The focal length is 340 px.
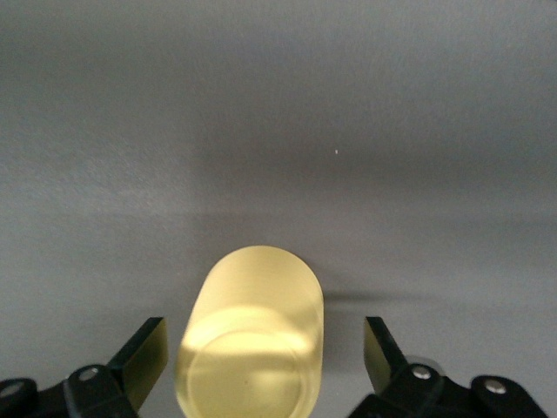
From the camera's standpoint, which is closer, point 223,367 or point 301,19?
point 223,367

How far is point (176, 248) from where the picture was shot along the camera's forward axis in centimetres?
20.0

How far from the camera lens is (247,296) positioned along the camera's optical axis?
139 mm

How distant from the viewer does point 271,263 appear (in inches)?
6.76

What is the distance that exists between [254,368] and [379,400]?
4.9cm

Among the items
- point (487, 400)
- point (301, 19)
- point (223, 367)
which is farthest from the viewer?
point (301, 19)

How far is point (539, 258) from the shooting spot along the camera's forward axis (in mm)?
200

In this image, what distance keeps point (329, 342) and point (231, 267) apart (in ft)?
0.271

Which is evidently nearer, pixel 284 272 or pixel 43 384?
pixel 284 272

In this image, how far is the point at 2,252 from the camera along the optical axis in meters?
0.201

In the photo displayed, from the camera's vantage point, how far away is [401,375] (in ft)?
0.339

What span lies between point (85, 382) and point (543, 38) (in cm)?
27.4

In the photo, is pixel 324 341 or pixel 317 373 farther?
pixel 324 341

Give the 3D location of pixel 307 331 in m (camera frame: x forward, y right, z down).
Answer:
(0.129, 0.010, 0.046)

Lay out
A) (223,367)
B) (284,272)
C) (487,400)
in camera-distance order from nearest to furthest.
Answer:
(487,400) → (223,367) → (284,272)

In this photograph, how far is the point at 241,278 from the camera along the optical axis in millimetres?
155

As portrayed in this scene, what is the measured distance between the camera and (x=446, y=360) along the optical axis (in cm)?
20.5

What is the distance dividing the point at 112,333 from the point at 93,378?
113mm

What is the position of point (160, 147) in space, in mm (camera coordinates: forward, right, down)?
(196, -70, -37)

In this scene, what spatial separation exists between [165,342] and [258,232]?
7.8cm

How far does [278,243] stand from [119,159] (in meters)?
0.106

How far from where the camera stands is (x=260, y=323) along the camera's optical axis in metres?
0.123

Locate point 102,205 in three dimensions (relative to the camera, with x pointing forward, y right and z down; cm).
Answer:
(19.9, -10.6, -0.3)
